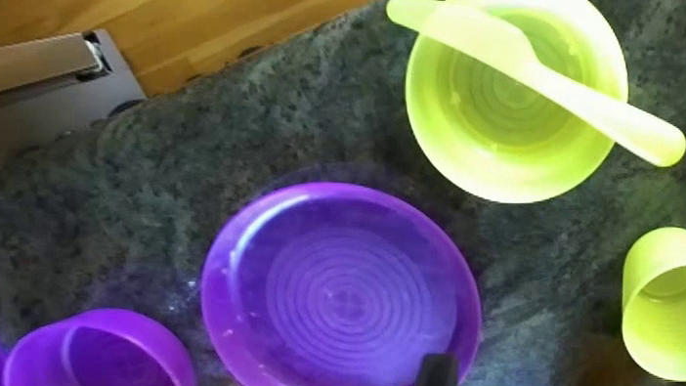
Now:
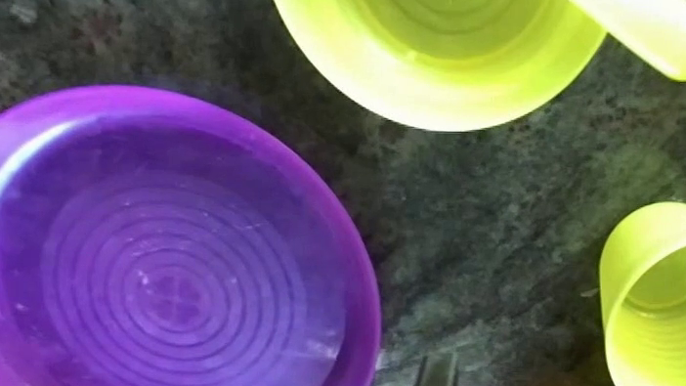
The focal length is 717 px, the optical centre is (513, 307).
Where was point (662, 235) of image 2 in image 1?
[658, 258]
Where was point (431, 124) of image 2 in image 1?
[510, 199]
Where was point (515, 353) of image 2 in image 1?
[569, 329]
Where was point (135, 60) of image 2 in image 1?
[322, 160]
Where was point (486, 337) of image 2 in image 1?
[549, 320]
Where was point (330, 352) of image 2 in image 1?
[447, 334]
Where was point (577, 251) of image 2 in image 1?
[608, 261]
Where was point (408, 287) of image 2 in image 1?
[497, 290]
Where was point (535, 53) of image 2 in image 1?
[573, 140]
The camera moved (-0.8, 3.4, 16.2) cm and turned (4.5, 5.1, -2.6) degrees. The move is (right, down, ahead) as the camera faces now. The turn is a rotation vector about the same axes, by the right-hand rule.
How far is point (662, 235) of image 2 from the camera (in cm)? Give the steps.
In image 1: (658, 258)
Lens distortion: small
Without the rotation = (658, 258) rotated by (-4.5, -5.1, 2.6) degrees = (593, 320)
Disparity in y = 320 - 235 = 85 px
Pixels from centre = 320 - 307 = 13 px
Depth = (focal length * move down - pixels from centre * move ahead) / disparity = (717 * 3.4 - 13 * 16.2) / 85 = (2437.8 - 210.6) / 85 = 2227.2 / 85 = 26.2 cm
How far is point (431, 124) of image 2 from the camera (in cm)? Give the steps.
In image 1: (510, 199)
Lens distortion: small
Without the rotation = (510, 199) rotated by (-4.5, -5.1, 2.6) degrees = (450, 254)
Disparity in y = 254 - 124 = 130 px
Pixels from centre = 254 - 307 = -53 px
Depth = (focal length * move down - pixels from centre * move ahead) / disparity = (717 * 3.4 - (-53) * 16.2) / 130 = (2437.8 - (-858.6)) / 130 = 3296.4 / 130 = 25.4 cm
